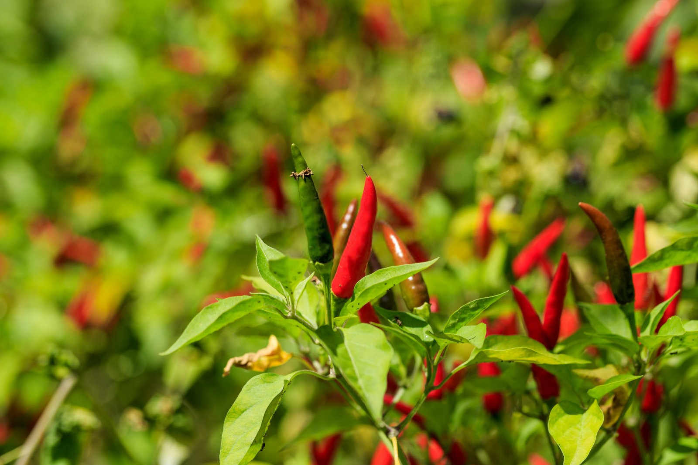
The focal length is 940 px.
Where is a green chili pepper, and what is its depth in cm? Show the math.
Pixel: (312, 212)
Edge pixels: (294, 144), (324, 262)
Apparent span = √((324 − 294)² + (262 − 144)²) = 122 px
Physical span ≈ 4.1 cm
Distance from the camera = focal length × physical span ÷ apparent span = 940 × 4.1 ÷ 122 = 31.6 cm
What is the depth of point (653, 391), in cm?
36.4
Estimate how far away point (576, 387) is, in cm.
33.6
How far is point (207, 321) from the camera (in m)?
0.297
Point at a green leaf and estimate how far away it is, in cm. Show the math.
Pixel: (520, 351)
Edge pixels: (474, 351), (587, 361)
Apparent span = √((587 − 474)² + (361 − 351)²) = 113 px
Physical span ≈ 3.8 cm
Distance from the camera = focal length × physical span ÷ apparent span = 940 × 3.8 ÷ 113 = 31.6 cm
